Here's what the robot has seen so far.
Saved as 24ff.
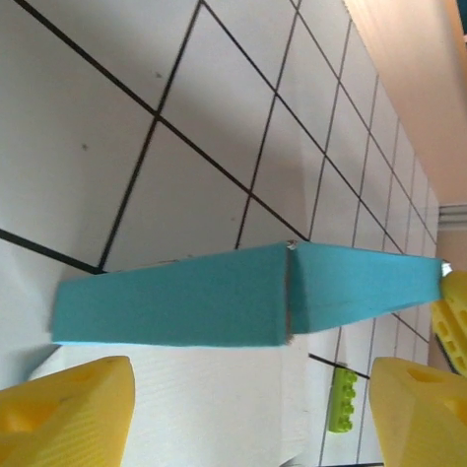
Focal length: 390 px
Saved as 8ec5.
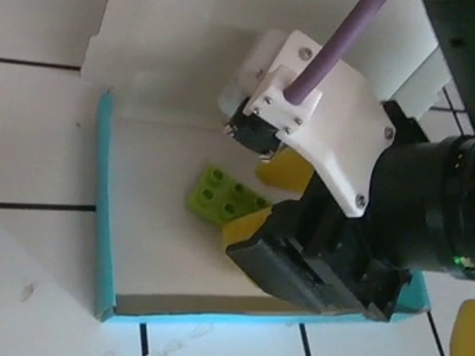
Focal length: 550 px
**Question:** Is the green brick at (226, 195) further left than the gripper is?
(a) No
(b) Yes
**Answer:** a

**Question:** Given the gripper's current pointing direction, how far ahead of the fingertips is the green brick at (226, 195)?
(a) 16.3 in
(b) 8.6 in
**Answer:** b

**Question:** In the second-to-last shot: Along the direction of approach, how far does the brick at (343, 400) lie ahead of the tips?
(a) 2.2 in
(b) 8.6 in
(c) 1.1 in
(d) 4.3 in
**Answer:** b

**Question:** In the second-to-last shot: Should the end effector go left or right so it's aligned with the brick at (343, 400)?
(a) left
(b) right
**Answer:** b

